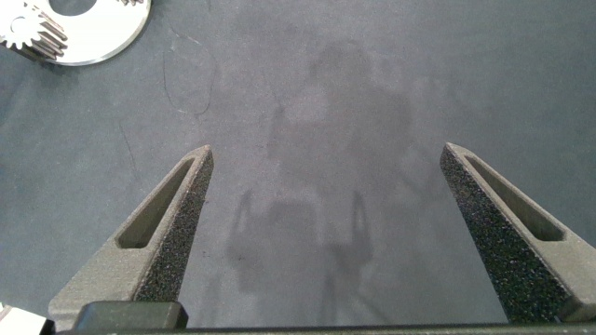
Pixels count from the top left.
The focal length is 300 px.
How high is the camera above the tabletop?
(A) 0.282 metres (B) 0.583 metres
A
